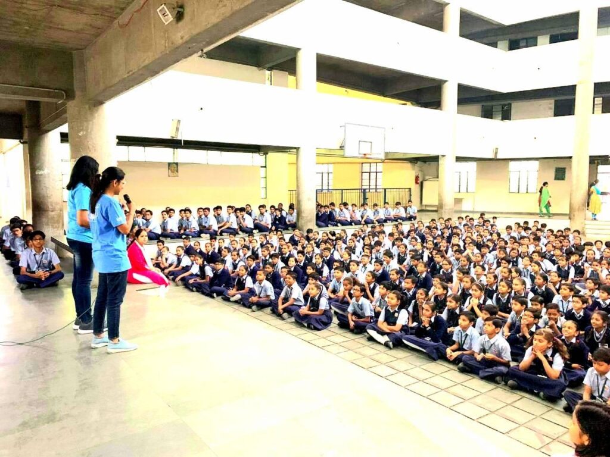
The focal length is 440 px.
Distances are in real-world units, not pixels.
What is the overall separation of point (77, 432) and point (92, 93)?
178 inches

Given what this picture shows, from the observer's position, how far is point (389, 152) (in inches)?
595

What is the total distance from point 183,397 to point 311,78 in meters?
10.7

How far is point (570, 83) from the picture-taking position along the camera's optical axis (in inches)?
657

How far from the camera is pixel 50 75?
6.01 metres

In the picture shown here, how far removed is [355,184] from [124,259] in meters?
18.7

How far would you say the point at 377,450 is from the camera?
2652 mm

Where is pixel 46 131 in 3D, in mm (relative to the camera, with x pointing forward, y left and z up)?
(9562, 5671, 2126)

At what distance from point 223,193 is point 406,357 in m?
10.5

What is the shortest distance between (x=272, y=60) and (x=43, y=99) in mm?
8119

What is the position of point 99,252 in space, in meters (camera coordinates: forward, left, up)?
(3.68, 1.73, -0.20)

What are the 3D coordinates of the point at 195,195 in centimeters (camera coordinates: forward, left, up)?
(1353, 342, 103)

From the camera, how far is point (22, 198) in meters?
14.9

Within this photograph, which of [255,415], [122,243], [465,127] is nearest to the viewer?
[255,415]

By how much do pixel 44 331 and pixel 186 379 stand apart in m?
2.08

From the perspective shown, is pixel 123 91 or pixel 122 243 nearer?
pixel 122 243

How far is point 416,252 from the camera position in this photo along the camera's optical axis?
28.3 ft

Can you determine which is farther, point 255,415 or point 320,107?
point 320,107

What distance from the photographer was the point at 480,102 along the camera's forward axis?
1961 cm

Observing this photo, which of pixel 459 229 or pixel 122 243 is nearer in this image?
pixel 122 243

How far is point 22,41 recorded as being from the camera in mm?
5586

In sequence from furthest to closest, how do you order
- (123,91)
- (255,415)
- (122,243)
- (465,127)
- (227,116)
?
1. (465,127)
2. (227,116)
3. (123,91)
4. (122,243)
5. (255,415)

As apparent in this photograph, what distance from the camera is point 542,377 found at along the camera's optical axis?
3.84 metres
